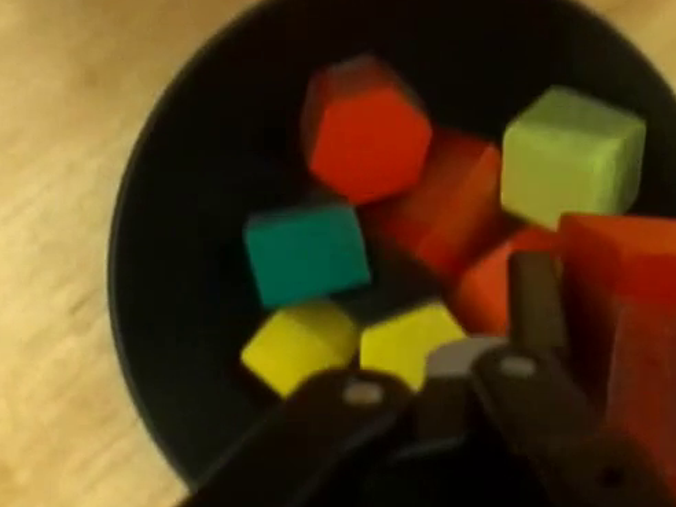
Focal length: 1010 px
How far is the surface at column 651, row 2 from me, looking through this camera?

13.3 inches.

Straight-line distance, the surface at column 21, row 448 to the surface at column 509, row 199?

7.0 inches.

In terms of depth, which comes first from the camera: the surface at column 198, row 414 or the surface at column 21, row 448?

The surface at column 198, row 414.

Depth reading at the surface at column 304, row 261?

12.1 inches.

Estimate the distance between the camera and the surface at column 381, row 399.

4.6 inches.

How much distance lies between the surface at column 304, row 261 and the surface at column 651, row 2, point to point?

6.0 inches.

What depth would a depth sensor at the camera report for the surface at column 37, row 168?

13.8 inches.

